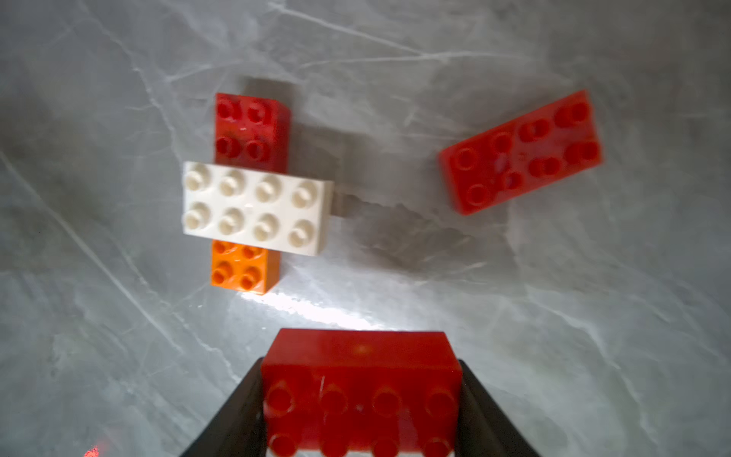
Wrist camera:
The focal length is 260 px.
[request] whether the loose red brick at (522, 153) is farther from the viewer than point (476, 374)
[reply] No.
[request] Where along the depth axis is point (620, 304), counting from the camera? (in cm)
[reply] 14.1 cm.
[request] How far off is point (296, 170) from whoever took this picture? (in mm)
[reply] 149 mm.
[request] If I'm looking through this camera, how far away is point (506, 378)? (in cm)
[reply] 15.5 cm.
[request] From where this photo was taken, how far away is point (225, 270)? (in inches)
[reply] 5.5 in.
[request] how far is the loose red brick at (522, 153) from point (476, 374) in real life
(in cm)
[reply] 12.2 cm.
